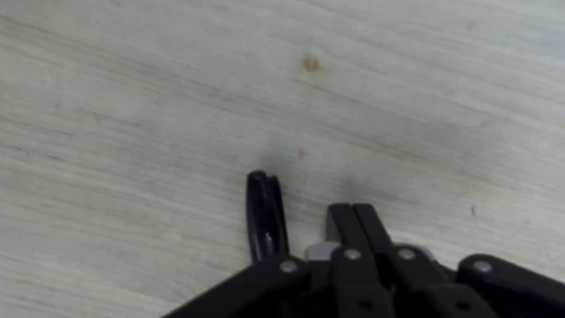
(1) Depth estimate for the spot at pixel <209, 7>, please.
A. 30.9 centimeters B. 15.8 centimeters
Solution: B
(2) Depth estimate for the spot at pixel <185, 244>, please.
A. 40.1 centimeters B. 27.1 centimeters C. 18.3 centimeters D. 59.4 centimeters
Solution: C
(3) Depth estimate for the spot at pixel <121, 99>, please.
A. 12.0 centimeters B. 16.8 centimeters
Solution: B
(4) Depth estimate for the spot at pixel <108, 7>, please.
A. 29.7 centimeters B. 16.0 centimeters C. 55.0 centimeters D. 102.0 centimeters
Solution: B
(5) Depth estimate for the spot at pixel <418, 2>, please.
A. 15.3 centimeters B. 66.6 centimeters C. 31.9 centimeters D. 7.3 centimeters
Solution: A
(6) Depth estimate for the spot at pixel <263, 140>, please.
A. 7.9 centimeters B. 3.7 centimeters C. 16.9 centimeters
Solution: C
